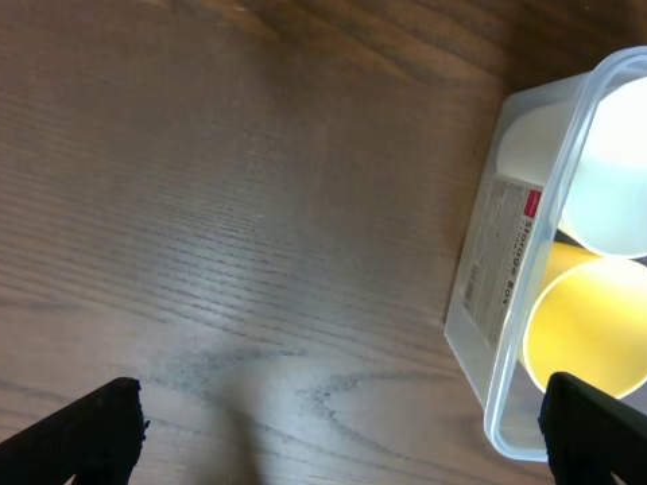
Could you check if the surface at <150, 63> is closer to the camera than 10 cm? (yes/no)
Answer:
No.
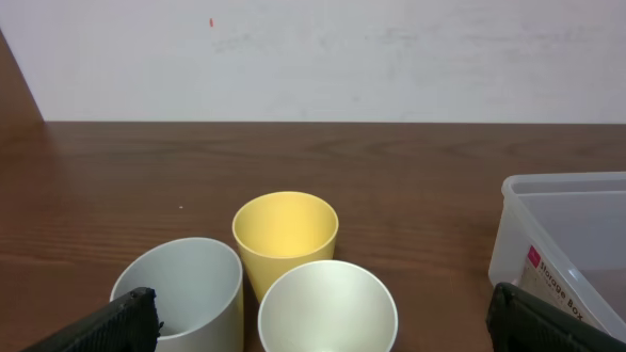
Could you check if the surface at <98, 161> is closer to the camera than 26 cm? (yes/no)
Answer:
No.
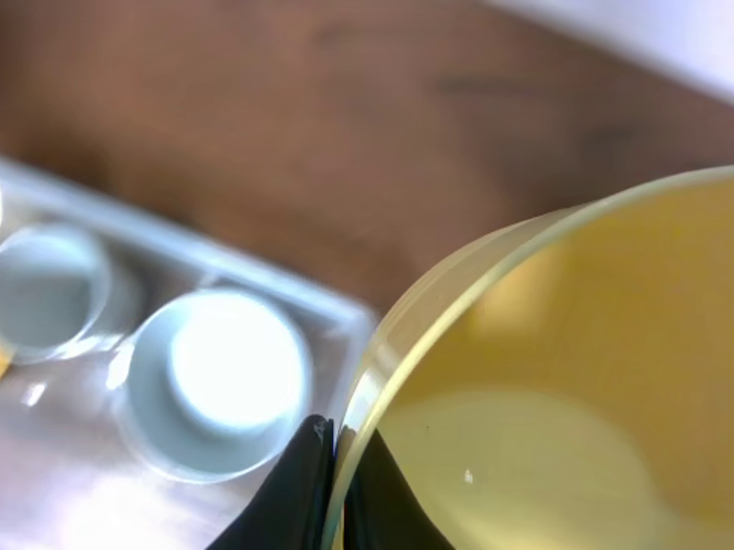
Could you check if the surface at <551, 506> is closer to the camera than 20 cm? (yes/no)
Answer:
Yes.
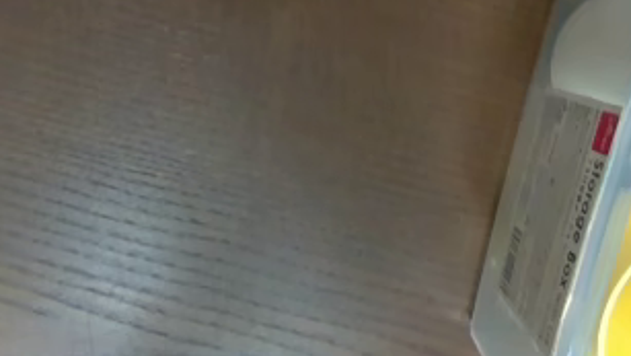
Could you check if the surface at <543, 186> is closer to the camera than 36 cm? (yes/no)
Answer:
Yes.
